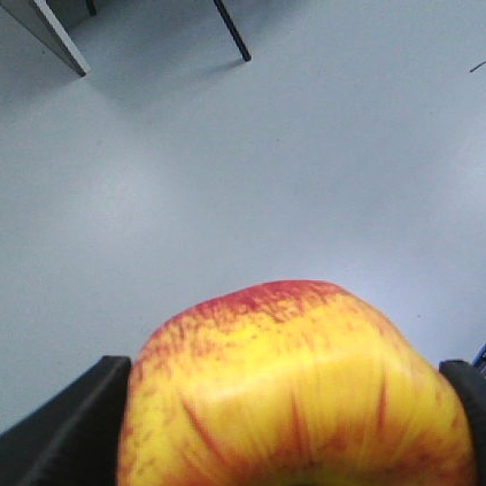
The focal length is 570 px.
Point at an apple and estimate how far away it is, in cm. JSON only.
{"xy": [287, 424], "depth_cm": 8.4}
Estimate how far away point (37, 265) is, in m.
1.301
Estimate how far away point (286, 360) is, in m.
0.088
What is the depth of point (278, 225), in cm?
124.6
